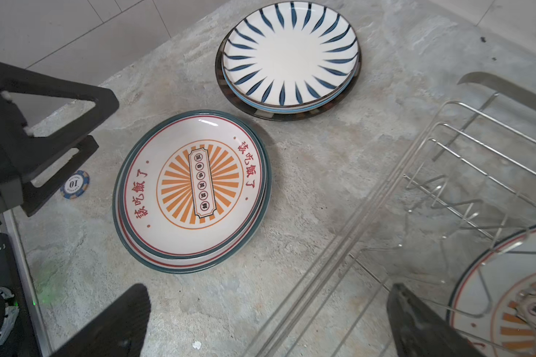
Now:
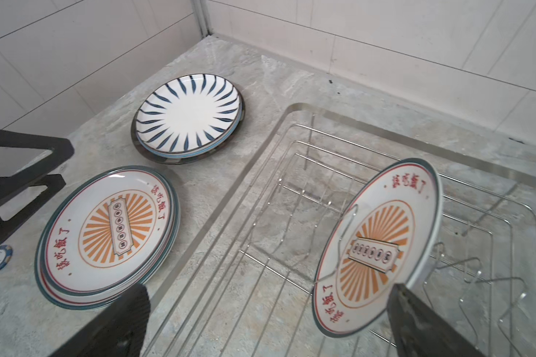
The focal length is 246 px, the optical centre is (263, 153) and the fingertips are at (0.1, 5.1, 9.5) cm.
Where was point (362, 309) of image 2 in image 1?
out of view
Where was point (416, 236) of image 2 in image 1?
out of view
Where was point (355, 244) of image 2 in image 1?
[532, 301]
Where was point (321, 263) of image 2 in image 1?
[457, 299]
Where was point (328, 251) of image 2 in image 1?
[468, 285]
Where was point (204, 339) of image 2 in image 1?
[290, 341]
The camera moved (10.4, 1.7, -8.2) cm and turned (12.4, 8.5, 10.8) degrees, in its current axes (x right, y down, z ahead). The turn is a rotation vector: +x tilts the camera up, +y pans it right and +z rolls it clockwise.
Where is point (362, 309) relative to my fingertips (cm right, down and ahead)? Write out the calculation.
In image 1: out of view, so can't triangulate
Depth ~ 20.7 cm
Right of the camera ~ 8.3 cm
Down from the camera ~ 12.2 cm
From the fingertips = (right, down, depth) - fingertips = (8.3, 12.2, 20.7) - (0.1, 5.1, 9.5) = (8.2, 7.1, 11.2) cm
If I closed now, would that point be between the fingertips? no
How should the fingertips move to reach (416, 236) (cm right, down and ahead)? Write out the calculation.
In image 1: out of view, so can't triangulate
Depth ~ 19.1 cm
Right of the camera ~ 11.9 cm
Down from the camera ~ 5.9 cm
From the fingertips = (right, down, depth) - fingertips = (11.9, 5.9, 19.1) - (0.1, 5.1, 9.5) = (11.8, 0.8, 9.6) cm
If I closed now, would that point be between the fingertips? no
